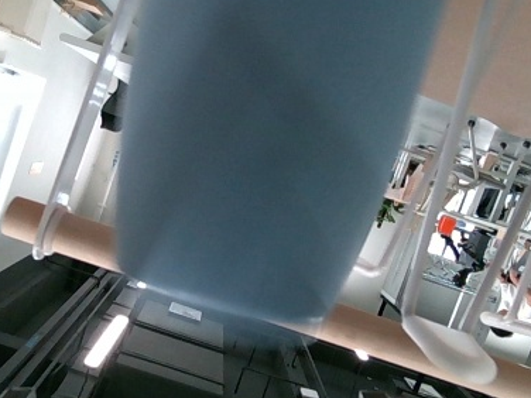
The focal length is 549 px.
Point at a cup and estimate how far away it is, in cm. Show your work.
Pixel: (280, 91)
Edges: (136, 46), (416, 97)
Apparent size = sqrt((416 - 136)**2 + (97 - 46)**2) = 285 px
Physical size ~ 7.0 cm
Depth = focal length * physical size / apparent size = 549 * 7.0 / 285 = 13.5 cm
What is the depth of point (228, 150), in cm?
13.3
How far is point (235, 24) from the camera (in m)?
0.126
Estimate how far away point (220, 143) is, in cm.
13.3
